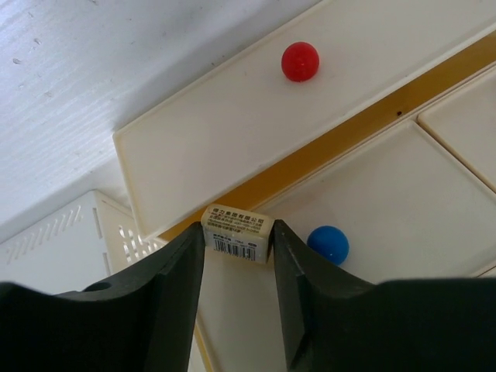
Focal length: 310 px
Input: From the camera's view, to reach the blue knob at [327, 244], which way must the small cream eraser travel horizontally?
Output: Right
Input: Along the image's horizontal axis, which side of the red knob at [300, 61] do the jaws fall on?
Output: Left
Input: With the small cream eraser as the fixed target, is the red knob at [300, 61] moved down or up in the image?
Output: Down
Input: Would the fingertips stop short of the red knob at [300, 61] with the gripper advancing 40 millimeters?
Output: Yes
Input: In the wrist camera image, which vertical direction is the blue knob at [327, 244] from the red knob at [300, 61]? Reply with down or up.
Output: Down
